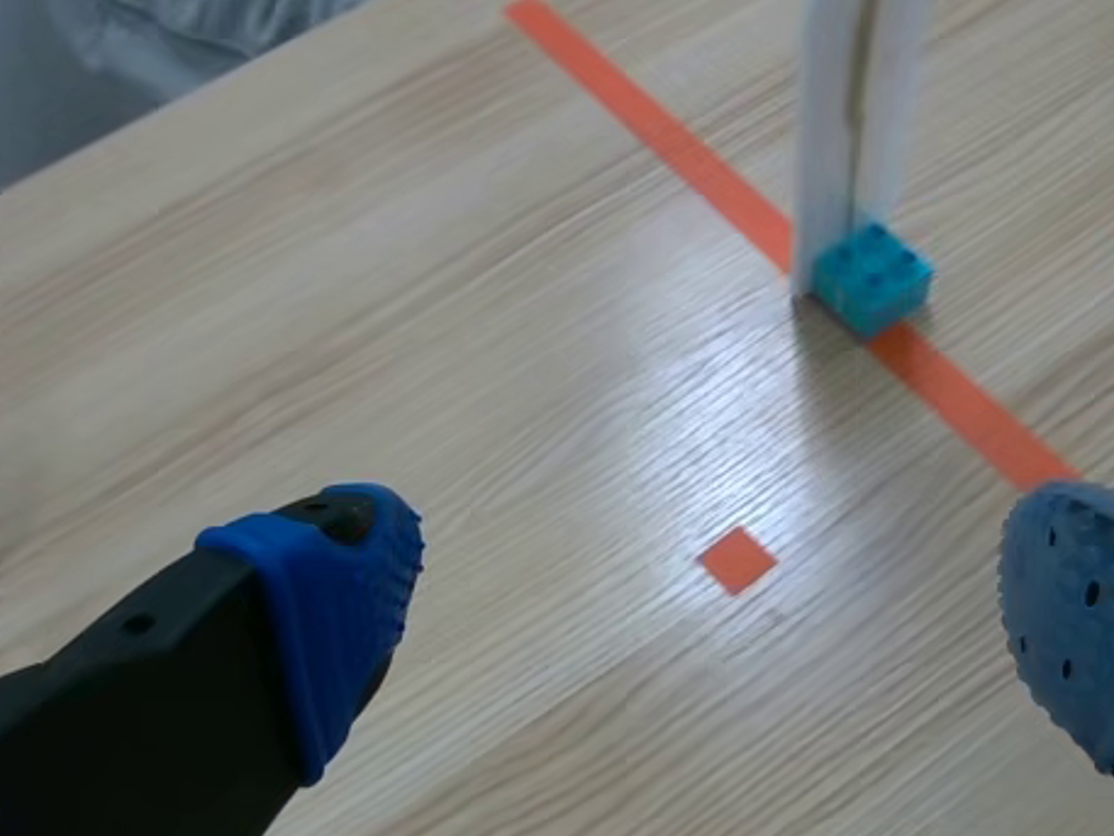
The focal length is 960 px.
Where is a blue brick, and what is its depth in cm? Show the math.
Location: (866, 279)
Opposite edges: (836, 246), (908, 313)
Size in the image = √((908 - 836)² + (313 - 246)²) = 98 px
True size ≈ 3.7 cm
Distance from the camera = focal length · true size / size in the image = 960 · 3.7 / 98 = 36.2 cm
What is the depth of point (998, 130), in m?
0.410
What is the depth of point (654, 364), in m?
0.372
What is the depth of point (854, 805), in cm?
28.4
